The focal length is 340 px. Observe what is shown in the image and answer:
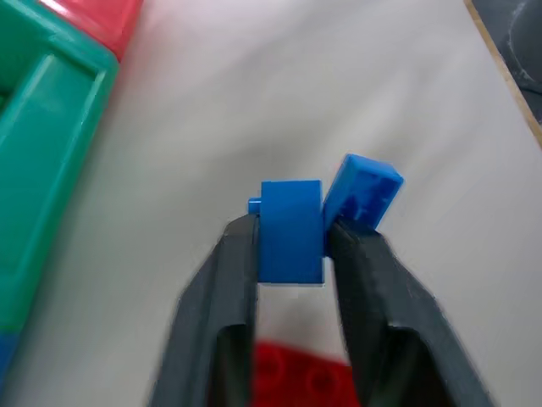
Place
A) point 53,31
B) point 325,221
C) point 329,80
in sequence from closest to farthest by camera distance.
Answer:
point 325,221, point 53,31, point 329,80

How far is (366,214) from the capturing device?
9.1cm

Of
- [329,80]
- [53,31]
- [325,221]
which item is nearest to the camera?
[325,221]

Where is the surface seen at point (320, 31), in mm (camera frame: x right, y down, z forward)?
(30, -105, 202)

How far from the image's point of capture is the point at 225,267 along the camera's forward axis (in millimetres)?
70

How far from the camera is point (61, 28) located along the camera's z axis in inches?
5.34

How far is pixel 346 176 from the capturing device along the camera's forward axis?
0.291 ft

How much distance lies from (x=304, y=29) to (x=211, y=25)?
6.0 cm

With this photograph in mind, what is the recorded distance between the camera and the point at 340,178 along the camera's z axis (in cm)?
9.2

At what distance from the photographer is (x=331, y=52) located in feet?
0.628

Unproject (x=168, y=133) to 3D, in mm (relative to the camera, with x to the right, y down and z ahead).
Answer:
(-51, -36, 166)

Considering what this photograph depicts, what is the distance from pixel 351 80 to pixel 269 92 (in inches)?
1.74

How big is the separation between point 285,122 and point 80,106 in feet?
0.302

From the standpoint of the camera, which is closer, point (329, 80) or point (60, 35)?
point (60, 35)

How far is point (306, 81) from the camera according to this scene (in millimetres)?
180

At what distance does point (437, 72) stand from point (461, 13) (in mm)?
59

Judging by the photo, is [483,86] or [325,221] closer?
[325,221]

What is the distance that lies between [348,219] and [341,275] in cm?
1.6

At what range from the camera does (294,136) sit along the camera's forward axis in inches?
6.35

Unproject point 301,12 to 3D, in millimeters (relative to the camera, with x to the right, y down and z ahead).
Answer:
(19, -124, 212)

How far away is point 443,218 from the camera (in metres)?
0.133

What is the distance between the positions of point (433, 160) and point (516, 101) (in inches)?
2.38

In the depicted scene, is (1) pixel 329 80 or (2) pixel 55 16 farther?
(1) pixel 329 80
